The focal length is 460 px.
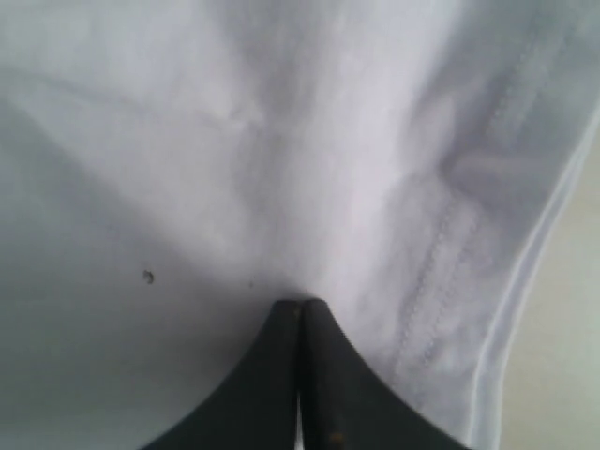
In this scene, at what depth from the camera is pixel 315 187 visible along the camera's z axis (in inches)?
4.37

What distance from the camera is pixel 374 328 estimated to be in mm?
122

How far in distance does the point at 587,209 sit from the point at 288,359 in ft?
0.30

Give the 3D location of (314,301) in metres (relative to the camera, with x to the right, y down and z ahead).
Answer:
(0.004, 0.024, 0.115)

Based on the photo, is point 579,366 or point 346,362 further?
point 579,366

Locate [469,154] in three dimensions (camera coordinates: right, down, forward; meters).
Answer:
(0.043, -0.013, 0.118)

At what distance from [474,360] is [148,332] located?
0.276 ft

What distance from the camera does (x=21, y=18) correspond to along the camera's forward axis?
9.3 cm

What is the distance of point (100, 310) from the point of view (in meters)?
0.11

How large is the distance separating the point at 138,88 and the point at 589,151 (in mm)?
111

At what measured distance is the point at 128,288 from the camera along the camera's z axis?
107 mm

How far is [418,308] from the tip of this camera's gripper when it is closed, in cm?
3.3

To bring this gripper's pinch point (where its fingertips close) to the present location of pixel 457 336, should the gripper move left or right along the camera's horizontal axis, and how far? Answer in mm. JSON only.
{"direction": "right", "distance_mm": 43}

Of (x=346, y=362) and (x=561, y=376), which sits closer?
(x=346, y=362)

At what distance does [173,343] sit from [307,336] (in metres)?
0.04

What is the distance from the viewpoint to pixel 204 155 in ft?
0.35

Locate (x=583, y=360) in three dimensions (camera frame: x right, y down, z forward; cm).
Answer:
(7.9, 4.3, 13.0)

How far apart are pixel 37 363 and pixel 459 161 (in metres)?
0.11

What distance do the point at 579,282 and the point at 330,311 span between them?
2.77 inches

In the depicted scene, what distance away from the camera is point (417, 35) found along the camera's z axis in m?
0.11

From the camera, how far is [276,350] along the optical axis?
9.0 cm

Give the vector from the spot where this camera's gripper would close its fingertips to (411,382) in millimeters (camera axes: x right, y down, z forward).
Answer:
(31, 15, 4)

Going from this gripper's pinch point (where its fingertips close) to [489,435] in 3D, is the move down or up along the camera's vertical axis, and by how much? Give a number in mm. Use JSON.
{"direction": "down", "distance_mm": 33}

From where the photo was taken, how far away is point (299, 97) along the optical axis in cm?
10.7
